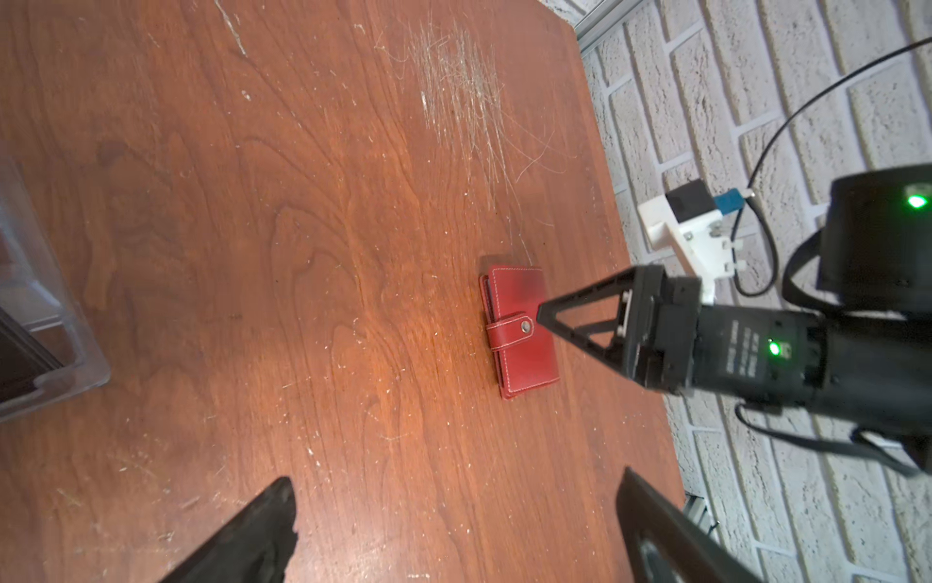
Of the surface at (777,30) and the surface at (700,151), the surface at (777,30) is higher.
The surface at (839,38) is 0.242 m above the table.
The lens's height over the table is 0.209 m.
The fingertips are 0.128 m off the table.
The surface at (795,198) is 0.182 m above the table.
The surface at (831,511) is 0.144 m above the table.
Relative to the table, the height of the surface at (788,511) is 0.101 m.
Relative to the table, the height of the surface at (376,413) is 0.000 m.
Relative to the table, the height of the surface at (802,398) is 0.181 m.
